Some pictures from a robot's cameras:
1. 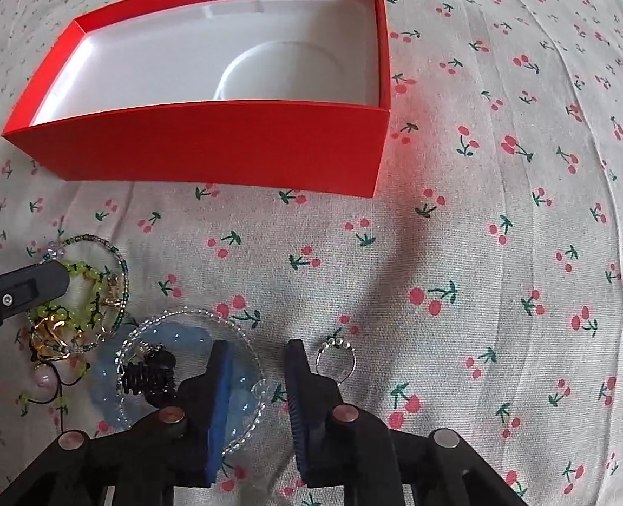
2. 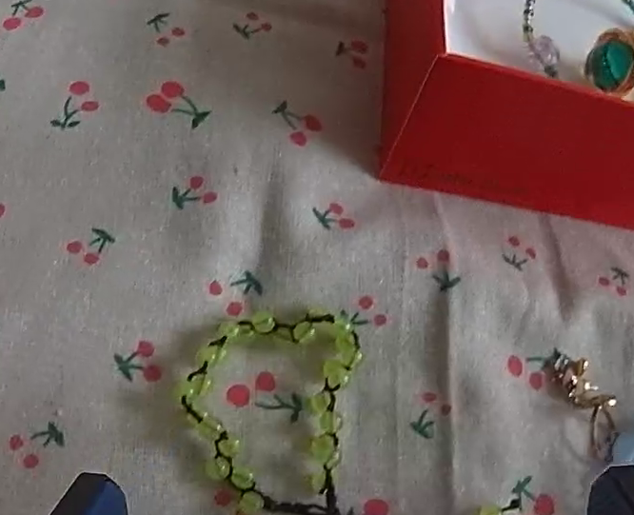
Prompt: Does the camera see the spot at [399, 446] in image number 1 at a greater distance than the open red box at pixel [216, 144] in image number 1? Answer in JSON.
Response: {"value": false}

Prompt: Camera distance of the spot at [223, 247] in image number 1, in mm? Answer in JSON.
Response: {"value_mm": 136}

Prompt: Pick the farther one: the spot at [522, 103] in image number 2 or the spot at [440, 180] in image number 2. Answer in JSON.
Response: {"value": "spot at [440, 180] in image number 2"}

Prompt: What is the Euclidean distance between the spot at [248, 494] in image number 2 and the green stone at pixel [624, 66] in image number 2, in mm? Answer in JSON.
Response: {"value_mm": 155}

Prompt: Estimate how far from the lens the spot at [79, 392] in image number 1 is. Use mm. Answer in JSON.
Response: {"value_mm": 120}

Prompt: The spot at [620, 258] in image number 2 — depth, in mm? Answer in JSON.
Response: {"value_mm": 212}

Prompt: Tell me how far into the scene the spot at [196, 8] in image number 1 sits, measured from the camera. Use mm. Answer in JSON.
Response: {"value_mm": 132}

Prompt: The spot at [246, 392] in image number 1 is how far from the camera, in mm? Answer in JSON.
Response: {"value_mm": 118}

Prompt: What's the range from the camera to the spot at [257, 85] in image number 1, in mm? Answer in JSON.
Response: {"value_mm": 123}

